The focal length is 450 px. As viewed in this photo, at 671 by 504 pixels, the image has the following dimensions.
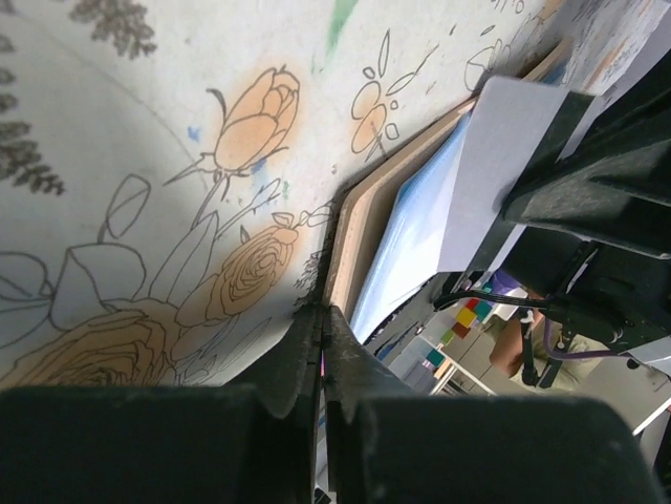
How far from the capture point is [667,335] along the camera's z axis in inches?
13.17

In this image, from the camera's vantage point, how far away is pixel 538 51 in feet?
0.599

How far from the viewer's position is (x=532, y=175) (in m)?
0.182

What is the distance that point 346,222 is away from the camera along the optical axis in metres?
0.119

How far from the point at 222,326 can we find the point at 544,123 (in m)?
0.136

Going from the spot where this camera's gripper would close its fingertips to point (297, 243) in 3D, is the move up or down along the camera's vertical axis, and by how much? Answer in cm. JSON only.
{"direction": "up", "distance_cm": 2.2}

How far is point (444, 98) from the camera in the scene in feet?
0.435

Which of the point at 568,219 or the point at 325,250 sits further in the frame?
the point at 568,219

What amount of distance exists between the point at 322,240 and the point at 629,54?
49.2cm

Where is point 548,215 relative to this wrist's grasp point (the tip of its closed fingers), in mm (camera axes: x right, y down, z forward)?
(94, -35, 40)

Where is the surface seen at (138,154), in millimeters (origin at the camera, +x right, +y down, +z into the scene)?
(-26, -13, 58)

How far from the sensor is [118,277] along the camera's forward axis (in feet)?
0.227

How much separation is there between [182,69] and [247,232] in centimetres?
4.0

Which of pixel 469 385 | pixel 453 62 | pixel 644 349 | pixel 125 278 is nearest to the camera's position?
pixel 125 278

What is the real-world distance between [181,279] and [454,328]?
849 mm

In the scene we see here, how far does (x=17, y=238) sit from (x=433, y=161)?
0.120 metres

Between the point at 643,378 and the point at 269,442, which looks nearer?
the point at 269,442

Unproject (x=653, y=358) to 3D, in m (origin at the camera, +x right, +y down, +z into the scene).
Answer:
(0.249, 0.083, 0.354)

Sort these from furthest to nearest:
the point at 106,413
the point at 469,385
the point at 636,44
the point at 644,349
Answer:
the point at 469,385
the point at 636,44
the point at 644,349
the point at 106,413

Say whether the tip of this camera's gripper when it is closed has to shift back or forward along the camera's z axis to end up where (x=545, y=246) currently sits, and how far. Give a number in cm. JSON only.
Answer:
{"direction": "forward", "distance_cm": 24.0}

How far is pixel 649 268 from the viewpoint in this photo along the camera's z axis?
352 millimetres

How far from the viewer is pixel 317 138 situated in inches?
3.57

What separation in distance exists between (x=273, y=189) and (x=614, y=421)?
70 mm

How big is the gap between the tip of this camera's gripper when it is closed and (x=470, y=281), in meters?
0.280

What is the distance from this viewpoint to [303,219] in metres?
0.107

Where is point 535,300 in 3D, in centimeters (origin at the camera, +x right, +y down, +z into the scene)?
(17.1, 4.2, 39.0)

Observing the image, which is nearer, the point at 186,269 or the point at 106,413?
the point at 106,413
